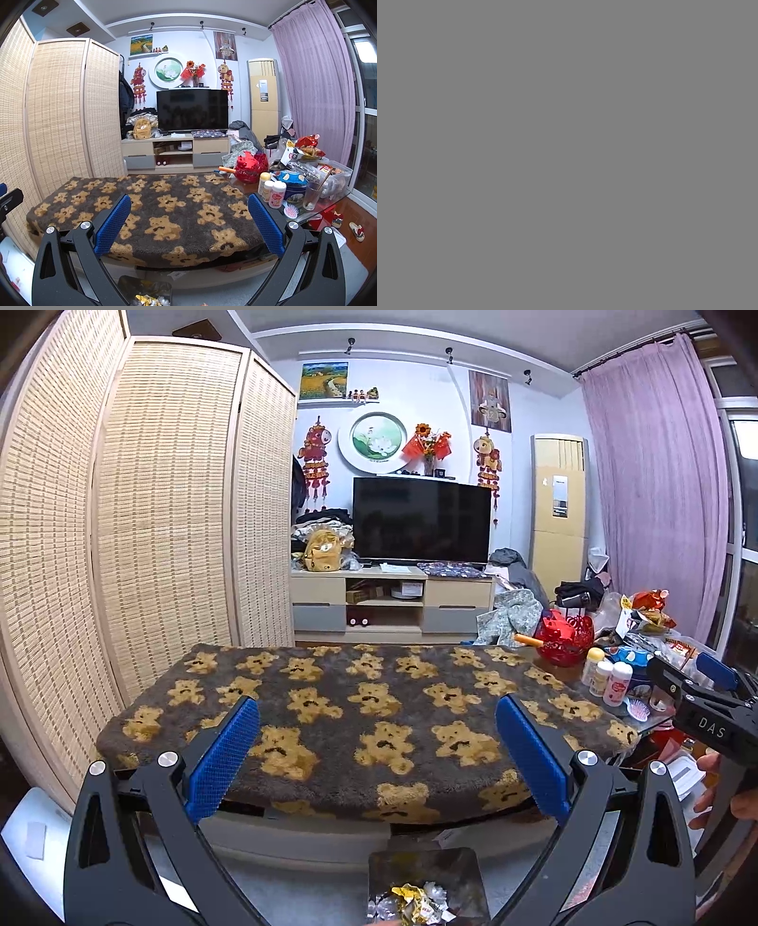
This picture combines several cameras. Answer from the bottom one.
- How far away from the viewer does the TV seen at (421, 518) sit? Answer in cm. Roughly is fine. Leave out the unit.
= 210
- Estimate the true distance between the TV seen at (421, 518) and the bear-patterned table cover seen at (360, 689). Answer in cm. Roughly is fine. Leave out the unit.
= 174
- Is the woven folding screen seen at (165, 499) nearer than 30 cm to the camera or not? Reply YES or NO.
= NO
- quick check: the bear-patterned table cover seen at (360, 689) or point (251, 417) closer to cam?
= bear-patterned table cover seen at (360, 689)
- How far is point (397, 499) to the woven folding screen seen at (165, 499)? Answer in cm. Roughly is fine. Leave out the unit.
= 169
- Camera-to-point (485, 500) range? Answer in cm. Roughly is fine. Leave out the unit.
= 209
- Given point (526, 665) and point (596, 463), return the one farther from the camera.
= point (596, 463)
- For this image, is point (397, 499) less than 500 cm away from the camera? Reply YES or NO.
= YES
